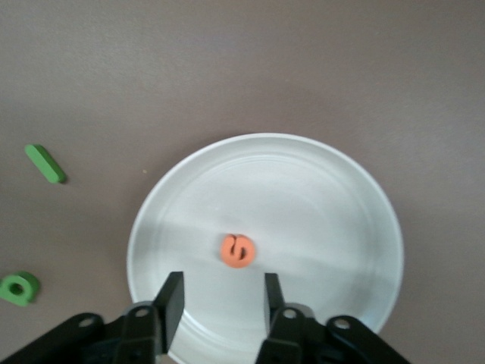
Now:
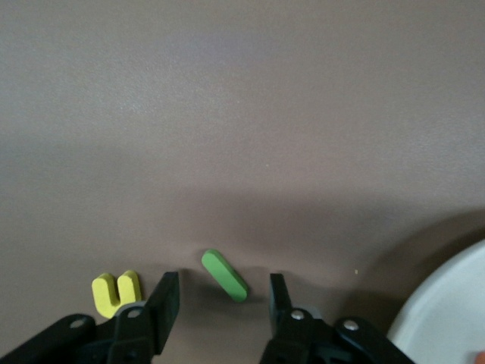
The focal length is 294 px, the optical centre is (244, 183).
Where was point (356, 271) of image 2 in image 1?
[144, 171]
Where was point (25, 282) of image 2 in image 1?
out of view
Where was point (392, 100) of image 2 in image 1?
[177, 42]
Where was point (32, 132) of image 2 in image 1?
out of view
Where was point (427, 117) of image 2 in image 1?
[202, 58]
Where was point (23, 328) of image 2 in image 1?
out of view
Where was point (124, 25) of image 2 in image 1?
out of view
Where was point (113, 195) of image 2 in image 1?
out of view
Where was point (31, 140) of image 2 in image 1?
out of view
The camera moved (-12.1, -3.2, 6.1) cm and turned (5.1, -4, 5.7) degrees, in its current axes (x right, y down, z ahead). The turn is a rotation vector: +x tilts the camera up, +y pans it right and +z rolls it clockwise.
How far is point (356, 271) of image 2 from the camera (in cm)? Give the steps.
In image 1: (144, 171)
Lens distortion: small
Corrected for the turn = (144, 171) rotated by (-5.1, 4, -5.7) degrees = (167, 206)
Disparity in x = 167 - 356 = -189 px
Pixels from centre = 167 - 244 = -77 px
Depth = (focal length × move right - pixels from centre × move ahead) / disparity = (294 × (-12.1) - (-77) × 6.1) / (-189) = (-3557.4 - (-469.7)) / (-189) = -3087.7 / (-189) = 16.3 cm
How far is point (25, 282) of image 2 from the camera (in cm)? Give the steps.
In image 1: out of view, so can't triangulate
Estimated depth ≈ 17.0 cm
